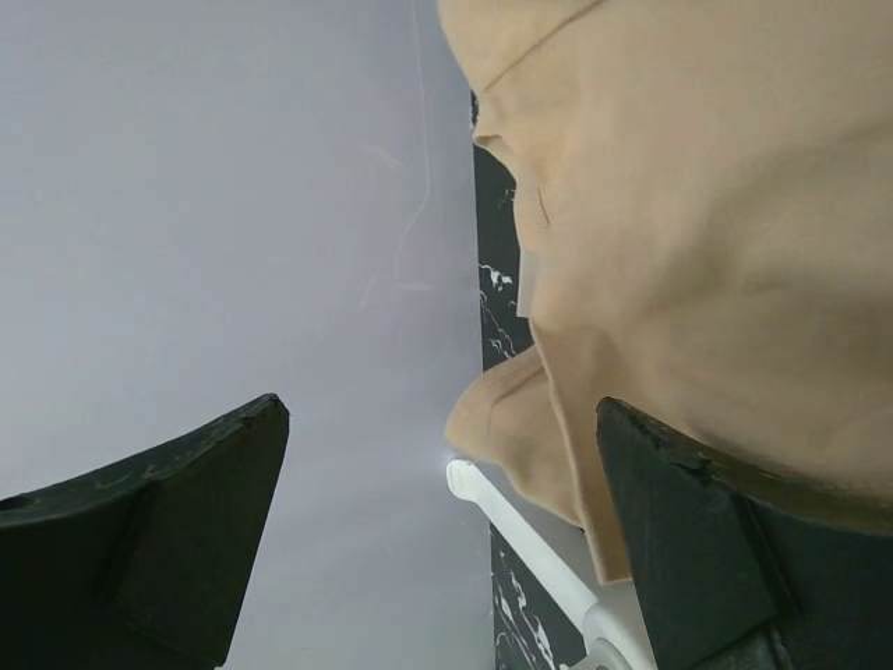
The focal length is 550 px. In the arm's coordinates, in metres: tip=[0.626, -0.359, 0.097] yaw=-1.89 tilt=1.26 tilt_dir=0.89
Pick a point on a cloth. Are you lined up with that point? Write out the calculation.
Cloth: at (695, 147)
Where the gripper would land if it went straight down: (624, 374)
Error right in the image ≈ 0.001 m
Error up in the image ≈ 0.067 m
Image right, in the arm's axes = (cos(yaw), sin(yaw)) = (cos(-1.89), sin(-1.89)) = (-0.314, -0.949)
Image up, in the arm's axes = (-sin(yaw), cos(yaw)) = (0.949, -0.314)
Move = error right * image right + error up * image up = 0.001 * (-0.314, -0.949) + 0.067 * (0.949, -0.314) = (0.063, -0.022) m
New position = tip + move = (0.626, -0.359) + (0.063, -0.022) = (0.689, -0.381) m
Length of the move = sqrt(0.063^2 + (-0.022)^2) = 0.067 m
Lined up (within 0.02 m)? 0.067 >= 0.02, so no
